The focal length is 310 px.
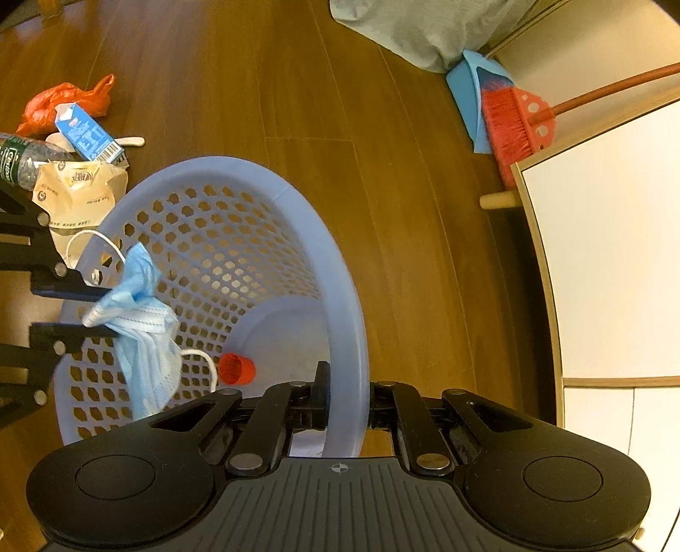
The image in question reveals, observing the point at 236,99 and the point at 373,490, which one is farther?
the point at 236,99

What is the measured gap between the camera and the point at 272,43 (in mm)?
453

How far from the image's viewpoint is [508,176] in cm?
59.9

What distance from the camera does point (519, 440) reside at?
0.061m

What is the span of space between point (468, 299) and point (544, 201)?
22.8cm

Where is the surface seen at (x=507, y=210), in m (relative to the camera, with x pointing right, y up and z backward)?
(0.392, 0.190, -0.635)

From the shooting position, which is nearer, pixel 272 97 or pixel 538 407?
pixel 272 97

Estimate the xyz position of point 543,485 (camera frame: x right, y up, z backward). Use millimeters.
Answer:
(41, -37, -45)

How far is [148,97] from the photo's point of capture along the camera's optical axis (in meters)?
0.364

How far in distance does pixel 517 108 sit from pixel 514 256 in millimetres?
343

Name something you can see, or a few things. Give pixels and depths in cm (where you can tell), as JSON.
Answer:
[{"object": "red plastic bag", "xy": [64, 100]}, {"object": "red cap", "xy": [236, 370]}, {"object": "milk carton", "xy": [87, 136], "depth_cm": 28.6}, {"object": "paper bag", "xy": [81, 191], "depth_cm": 26.8}, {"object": "mask", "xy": [145, 340]}, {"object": "floor", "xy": [298, 106], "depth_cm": 45.9}]

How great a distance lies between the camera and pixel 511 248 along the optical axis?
0.629 metres

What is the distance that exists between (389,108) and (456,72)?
248 millimetres

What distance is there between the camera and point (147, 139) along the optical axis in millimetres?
364

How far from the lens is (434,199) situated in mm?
552

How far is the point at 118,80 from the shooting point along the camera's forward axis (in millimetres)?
343

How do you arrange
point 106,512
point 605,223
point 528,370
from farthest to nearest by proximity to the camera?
point 528,370 → point 605,223 → point 106,512

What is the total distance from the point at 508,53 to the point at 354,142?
61.9cm
